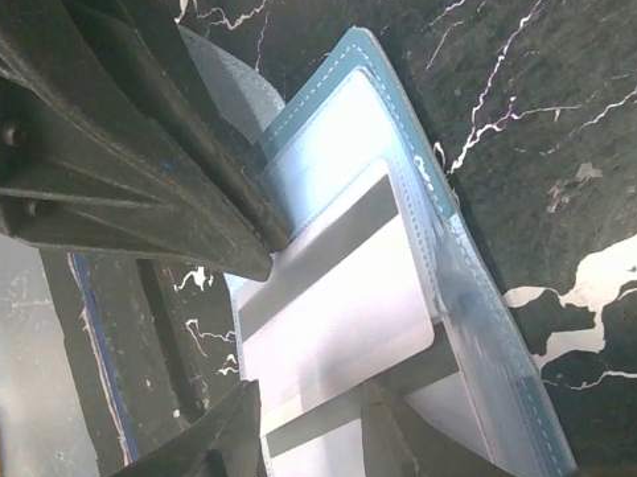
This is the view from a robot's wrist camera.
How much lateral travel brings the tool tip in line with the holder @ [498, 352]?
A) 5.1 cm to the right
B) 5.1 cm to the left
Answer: A
